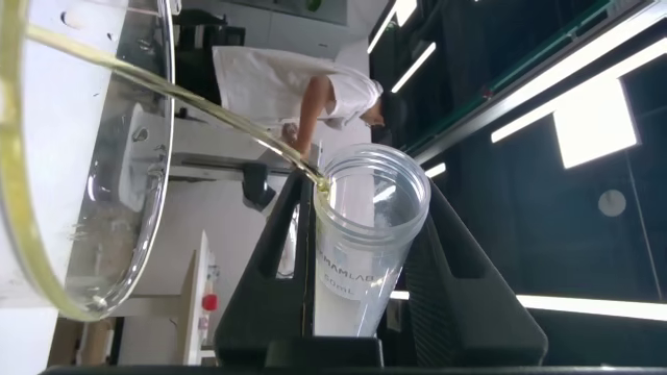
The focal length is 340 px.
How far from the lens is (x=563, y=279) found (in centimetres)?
324.3

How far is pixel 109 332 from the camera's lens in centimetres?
246.1

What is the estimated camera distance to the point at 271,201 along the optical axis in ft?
6.348

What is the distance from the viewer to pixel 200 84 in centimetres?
133.3

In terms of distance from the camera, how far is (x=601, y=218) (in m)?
2.856

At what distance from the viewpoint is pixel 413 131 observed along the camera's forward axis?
184.34 inches

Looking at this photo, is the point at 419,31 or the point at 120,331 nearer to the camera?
the point at 120,331

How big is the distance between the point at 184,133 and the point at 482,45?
326.3cm

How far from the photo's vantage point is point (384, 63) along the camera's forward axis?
187.21 inches

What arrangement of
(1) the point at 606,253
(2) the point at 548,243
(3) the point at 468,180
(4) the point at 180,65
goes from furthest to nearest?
(3) the point at 468,180
(2) the point at 548,243
(1) the point at 606,253
(4) the point at 180,65

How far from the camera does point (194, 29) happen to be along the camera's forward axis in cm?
216.1

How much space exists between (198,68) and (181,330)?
1011 mm

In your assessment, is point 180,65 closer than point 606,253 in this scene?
Yes

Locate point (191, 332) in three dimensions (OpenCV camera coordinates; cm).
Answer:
(-51.5, 52.5, 124.3)

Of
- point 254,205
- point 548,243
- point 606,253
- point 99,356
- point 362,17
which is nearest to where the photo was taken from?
point 254,205

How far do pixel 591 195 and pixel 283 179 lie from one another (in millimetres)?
2703

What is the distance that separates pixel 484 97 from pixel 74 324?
133.65 inches

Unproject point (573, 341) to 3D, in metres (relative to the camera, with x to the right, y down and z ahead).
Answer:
(2.516, 1.555, 3.464)

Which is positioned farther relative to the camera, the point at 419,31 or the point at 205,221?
the point at 419,31

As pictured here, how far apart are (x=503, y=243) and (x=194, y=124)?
347.9 centimetres

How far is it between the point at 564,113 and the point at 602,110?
0.294m

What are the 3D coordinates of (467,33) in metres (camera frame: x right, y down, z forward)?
(1.538, -1.768, 3.779)

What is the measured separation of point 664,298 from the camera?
2.519m
